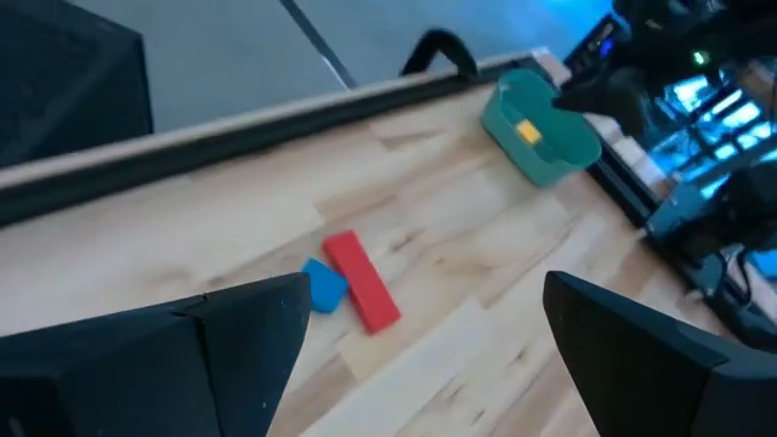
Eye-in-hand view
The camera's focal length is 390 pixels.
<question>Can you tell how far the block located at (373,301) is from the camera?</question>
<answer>Looks like 33.2 cm.</answer>
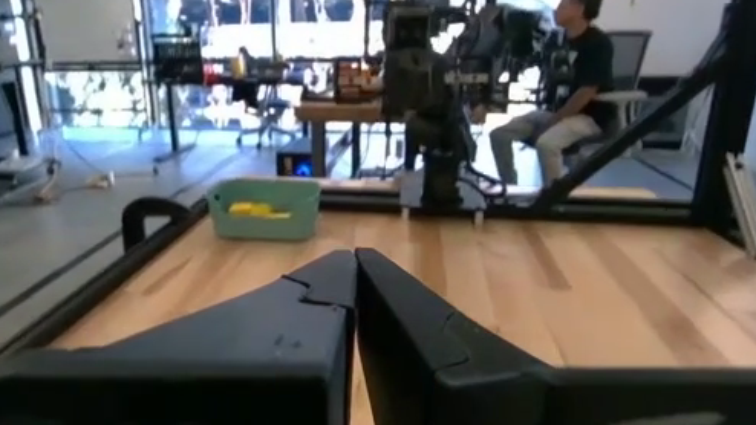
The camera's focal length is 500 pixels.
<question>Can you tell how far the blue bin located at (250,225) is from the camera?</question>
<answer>Looks like 67.7 cm.</answer>
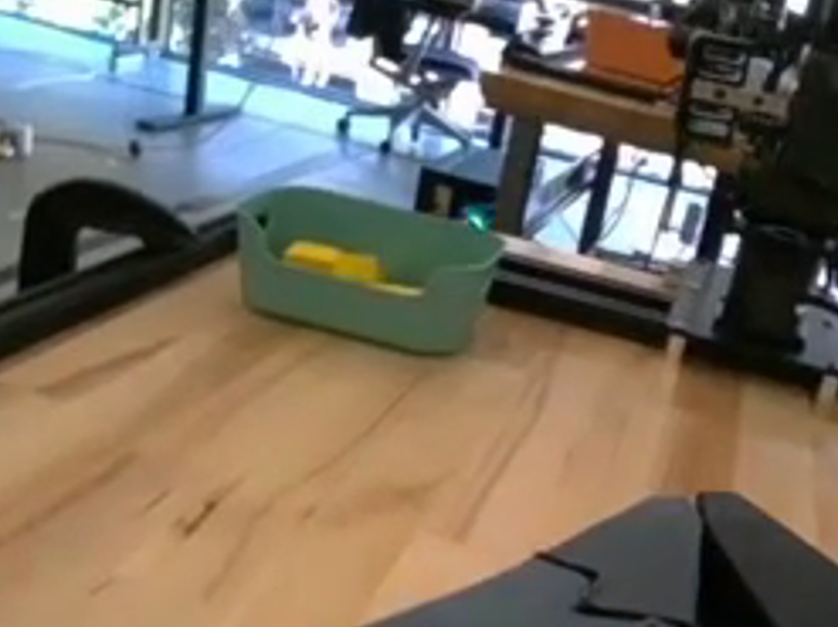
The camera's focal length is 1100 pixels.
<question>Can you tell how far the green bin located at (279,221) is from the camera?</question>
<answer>Looks like 71.2 cm.</answer>
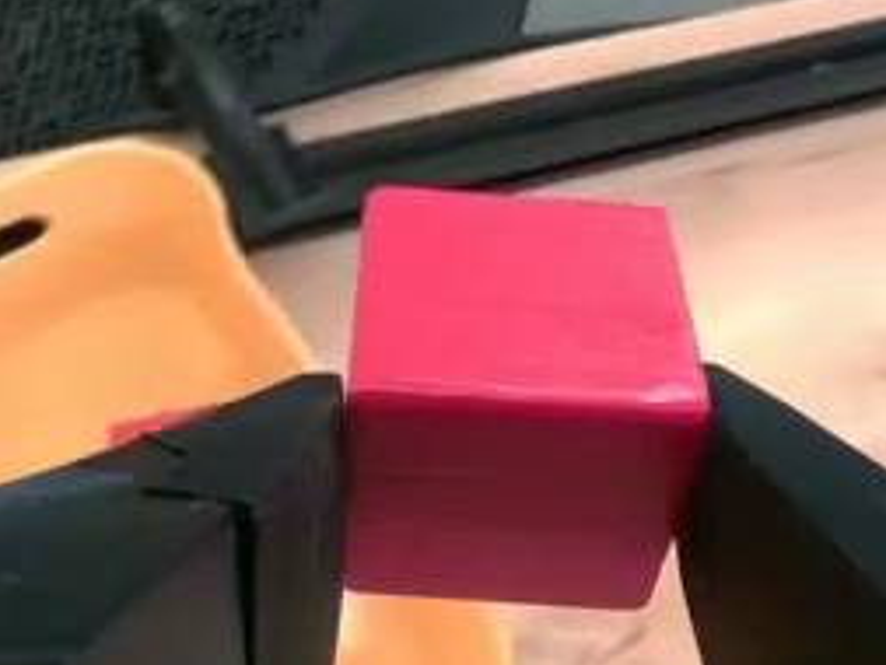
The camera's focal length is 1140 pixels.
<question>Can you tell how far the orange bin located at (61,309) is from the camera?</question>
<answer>Looks like 28.5 cm.</answer>
